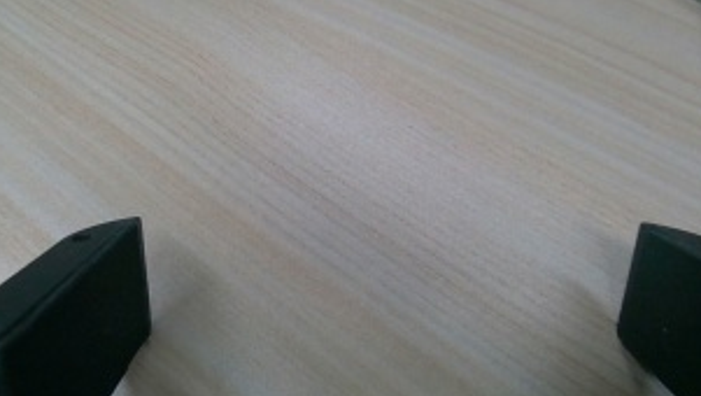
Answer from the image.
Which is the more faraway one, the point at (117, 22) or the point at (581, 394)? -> the point at (117, 22)
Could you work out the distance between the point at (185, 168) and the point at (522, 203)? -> 7.5 cm
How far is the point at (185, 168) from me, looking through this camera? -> 11.3 cm
